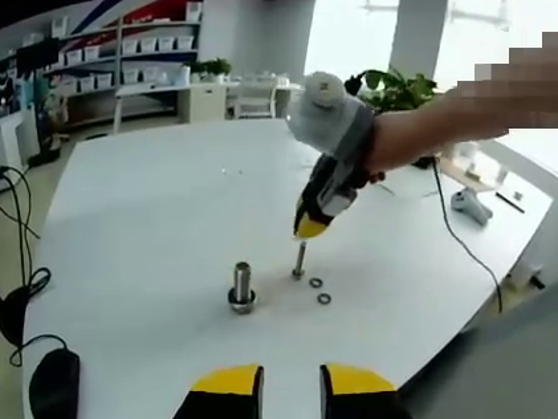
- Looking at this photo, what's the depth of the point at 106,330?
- Approximately 10.9 inches
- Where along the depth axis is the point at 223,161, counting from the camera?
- Approximately 30.2 inches
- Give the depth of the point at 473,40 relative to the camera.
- Approximately 77.2 inches
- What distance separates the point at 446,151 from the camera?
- Approximately 47.1 inches
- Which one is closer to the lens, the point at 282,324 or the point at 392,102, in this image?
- The point at 282,324
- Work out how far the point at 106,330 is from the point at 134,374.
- Approximately 3.0 inches
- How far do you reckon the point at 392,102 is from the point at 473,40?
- Approximately 89.0 inches
